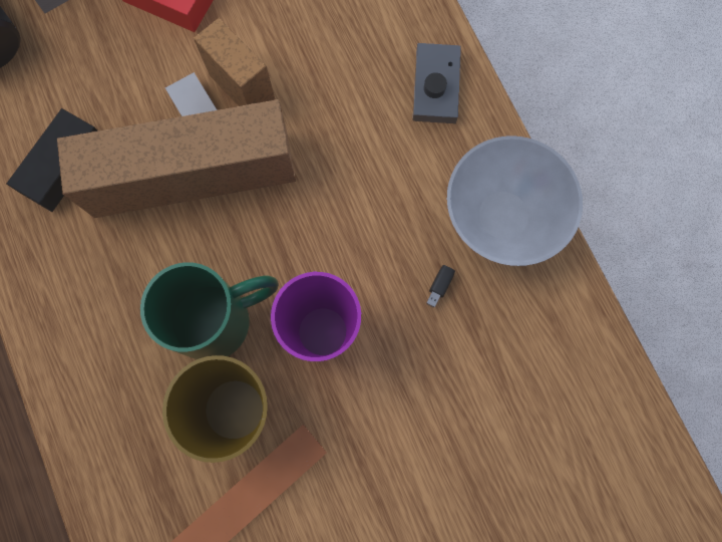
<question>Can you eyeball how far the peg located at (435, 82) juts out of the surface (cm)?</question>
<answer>1.1</answer>
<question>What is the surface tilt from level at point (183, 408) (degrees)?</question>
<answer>82</answer>
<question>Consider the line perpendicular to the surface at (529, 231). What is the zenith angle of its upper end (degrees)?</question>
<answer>45</answer>
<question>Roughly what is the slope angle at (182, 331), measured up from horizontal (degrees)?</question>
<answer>1</answer>
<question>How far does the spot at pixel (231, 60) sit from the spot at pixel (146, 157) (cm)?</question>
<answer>11.2</answer>
